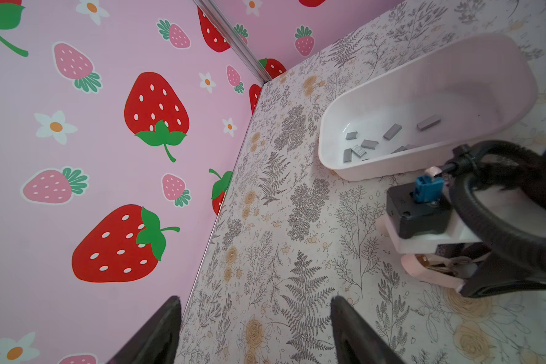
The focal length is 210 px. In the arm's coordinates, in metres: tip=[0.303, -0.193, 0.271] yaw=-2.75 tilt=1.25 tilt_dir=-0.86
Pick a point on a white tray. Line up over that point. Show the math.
White tray: pixel (386, 169)
Where the gripper would land: (408, 336)
Error right in the picture ≈ 0.056 m (measured in the arm's xy plane; from this camera angle, the point appears left of the landing spot)
Error up in the picture ≈ 0.195 m
Picture right, in the arm's axes = (cos(yaw), sin(yaw)) = (cos(-2.75), sin(-2.75)) = (-0.924, -0.382)
Picture up, in the arm's axes = (-sin(yaw), cos(yaw)) = (0.382, -0.924)
Move = error right × picture right + error up × picture up = 0.056 × (-0.924, -0.382) + 0.195 × (0.382, -0.924) = (0.023, -0.202) m
New position = tip + move = (0.303, -0.193) + (0.023, -0.202) = (0.326, -0.395) m
Distance to move = √(0.023² + (-0.202)²) = 0.203 m
Lined up before the move (within 0.02 m)? 0.203 ≥ 0.02, so no
